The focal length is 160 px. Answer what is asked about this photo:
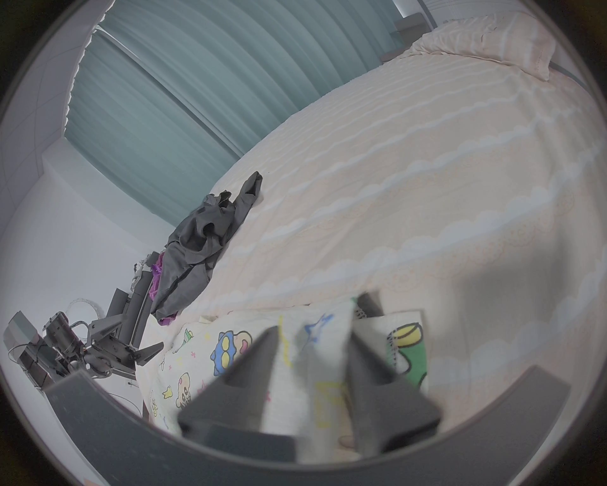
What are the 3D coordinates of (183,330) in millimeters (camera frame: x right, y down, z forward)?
(-185, 135, 200)

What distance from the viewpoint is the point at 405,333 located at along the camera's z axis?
0.082 metres

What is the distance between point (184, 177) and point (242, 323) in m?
1.910

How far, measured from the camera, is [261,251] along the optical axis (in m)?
0.212

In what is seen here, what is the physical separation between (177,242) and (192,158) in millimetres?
1456

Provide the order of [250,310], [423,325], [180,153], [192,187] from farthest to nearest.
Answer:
[192,187]
[180,153]
[250,310]
[423,325]

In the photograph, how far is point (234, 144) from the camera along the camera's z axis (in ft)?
4.018

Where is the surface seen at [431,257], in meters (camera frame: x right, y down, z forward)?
(0.082, 0.009, 0.089)

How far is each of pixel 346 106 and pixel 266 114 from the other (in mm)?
1030

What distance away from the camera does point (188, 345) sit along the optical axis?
0.172 metres

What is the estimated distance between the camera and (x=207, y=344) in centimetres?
15.3

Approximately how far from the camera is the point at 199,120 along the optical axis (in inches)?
40.20

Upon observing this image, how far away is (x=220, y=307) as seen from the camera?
0.204 metres

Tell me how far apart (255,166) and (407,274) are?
0.607 meters

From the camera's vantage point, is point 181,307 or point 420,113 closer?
point 420,113

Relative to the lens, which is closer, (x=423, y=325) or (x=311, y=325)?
(x=423, y=325)

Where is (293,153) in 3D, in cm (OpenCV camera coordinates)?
(-2.4, -21.6, 36.4)

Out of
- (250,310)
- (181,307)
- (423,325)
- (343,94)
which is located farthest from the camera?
(343,94)

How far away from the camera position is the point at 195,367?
143mm

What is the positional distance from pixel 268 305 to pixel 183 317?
0.882 ft

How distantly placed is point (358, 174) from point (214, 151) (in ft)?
5.183

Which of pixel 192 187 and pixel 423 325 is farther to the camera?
pixel 192 187

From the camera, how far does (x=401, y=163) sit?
0.143 metres
